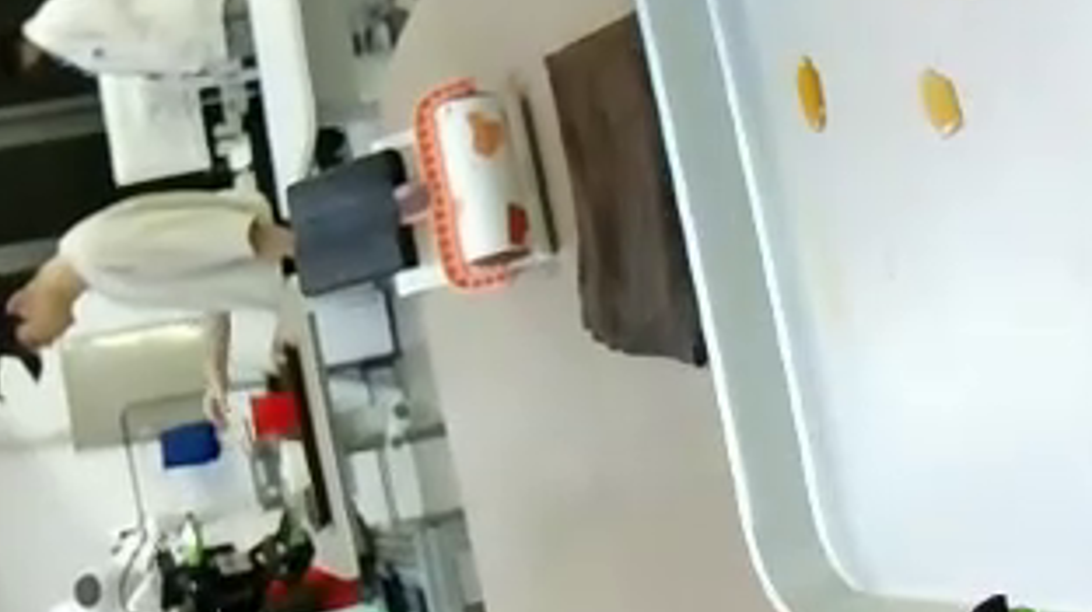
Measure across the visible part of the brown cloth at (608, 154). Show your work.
Actual size: about 17.1 cm
Edges: (586, 41), (649, 356)
Size in the image = sqrt((649 - 586)^2 + (356 - 41)^2) = 321 px
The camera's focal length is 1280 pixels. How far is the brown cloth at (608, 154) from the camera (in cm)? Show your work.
Distance = focal length * actual size / size in the image = 1280 * 17.1 / 321 = 68.2 cm
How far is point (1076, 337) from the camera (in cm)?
34.4
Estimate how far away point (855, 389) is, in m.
0.470
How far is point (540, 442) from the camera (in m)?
0.930
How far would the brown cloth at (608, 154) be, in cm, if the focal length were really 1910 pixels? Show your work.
Distance = focal length * actual size / size in the image = 1910 * 17.1 / 321 = 101.7 cm
